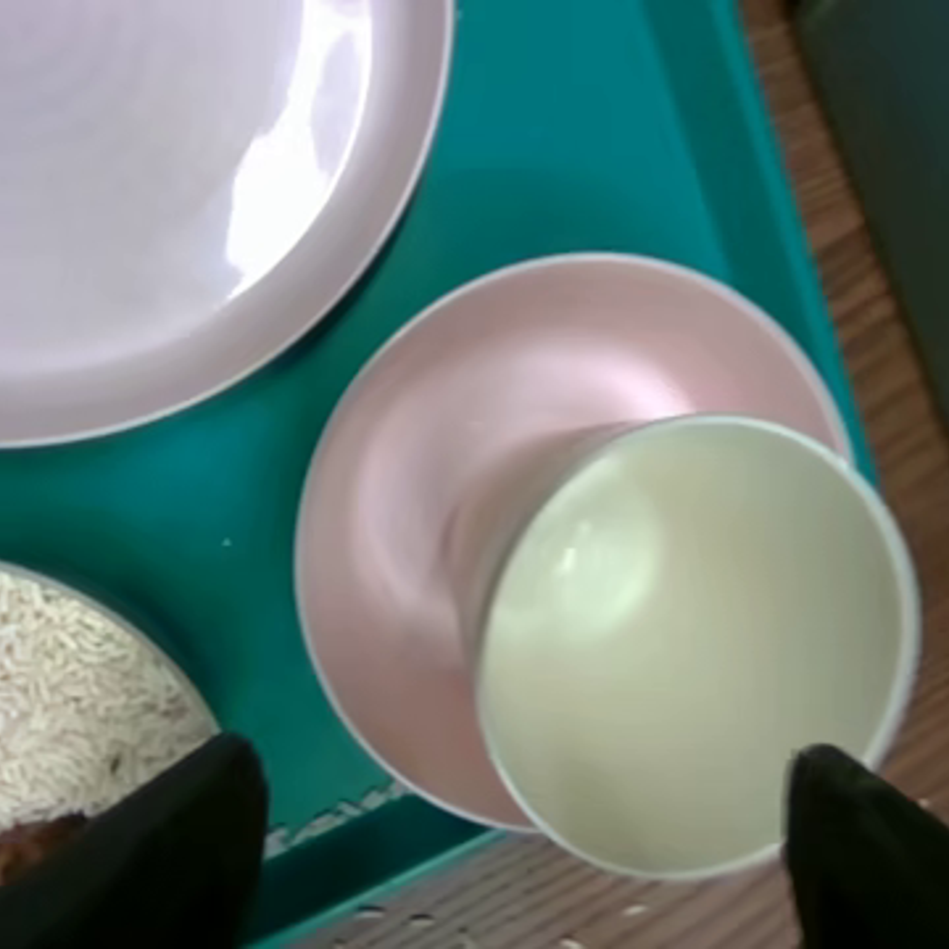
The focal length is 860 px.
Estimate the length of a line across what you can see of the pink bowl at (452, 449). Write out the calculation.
True size ≈ 11.3 cm
Edges: (344, 715), (718, 282)
Size in the image = √((718 - 344)² + (715 - 282)²) = 572 px
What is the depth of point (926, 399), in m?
0.244
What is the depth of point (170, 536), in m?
0.198
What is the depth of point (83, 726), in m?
0.183
